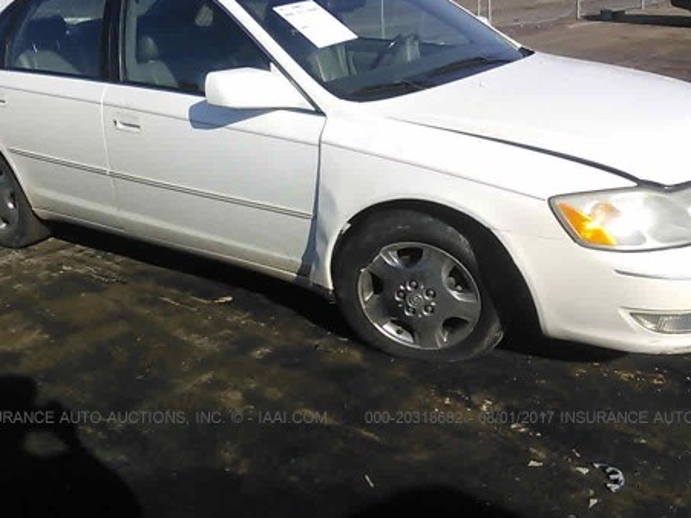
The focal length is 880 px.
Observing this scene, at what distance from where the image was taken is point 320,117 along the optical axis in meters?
3.57

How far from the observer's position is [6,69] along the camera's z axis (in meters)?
4.84

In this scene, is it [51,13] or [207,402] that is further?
[51,13]

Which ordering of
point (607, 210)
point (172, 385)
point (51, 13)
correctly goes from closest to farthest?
1. point (607, 210)
2. point (172, 385)
3. point (51, 13)

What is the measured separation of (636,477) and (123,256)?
10.5ft

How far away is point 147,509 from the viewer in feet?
9.33

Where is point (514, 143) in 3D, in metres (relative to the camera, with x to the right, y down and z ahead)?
(0.61, -0.42, 3.19)

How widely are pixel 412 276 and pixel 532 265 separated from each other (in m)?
0.51

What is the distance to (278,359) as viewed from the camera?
3.76m

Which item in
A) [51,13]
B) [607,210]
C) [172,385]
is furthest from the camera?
[51,13]

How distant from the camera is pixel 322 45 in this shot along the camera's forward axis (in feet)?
12.6

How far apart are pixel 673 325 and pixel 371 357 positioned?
4.02 feet

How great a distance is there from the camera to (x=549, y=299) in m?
3.18

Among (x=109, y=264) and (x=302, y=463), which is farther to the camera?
(x=109, y=264)

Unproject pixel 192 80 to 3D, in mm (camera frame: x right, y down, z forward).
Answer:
(-698, -813, 4007)

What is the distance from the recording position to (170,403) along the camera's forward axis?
3.47m

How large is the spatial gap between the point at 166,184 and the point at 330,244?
3.17 feet

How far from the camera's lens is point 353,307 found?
3.65 metres

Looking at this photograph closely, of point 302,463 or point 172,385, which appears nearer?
point 302,463

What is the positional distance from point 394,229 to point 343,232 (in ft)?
0.86

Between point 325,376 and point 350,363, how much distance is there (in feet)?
0.44

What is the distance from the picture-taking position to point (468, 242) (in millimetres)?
3282

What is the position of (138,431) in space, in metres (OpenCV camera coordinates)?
(-0.77, 0.64, 3.29)
